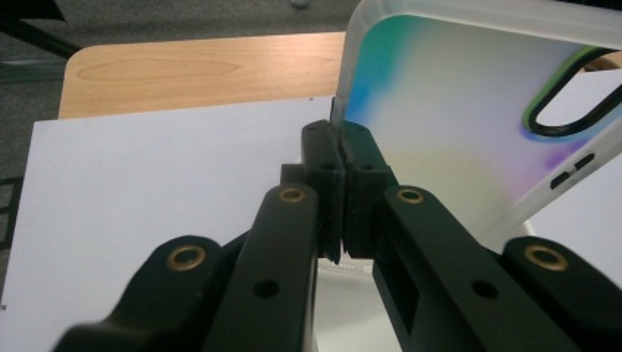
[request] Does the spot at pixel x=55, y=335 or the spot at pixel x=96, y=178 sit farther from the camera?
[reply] The spot at pixel x=96, y=178
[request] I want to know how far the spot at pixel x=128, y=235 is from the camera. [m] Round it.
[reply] 0.20 metres
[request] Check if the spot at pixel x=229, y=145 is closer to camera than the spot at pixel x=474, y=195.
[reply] No
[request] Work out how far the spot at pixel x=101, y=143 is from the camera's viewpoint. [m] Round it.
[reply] 0.22 metres
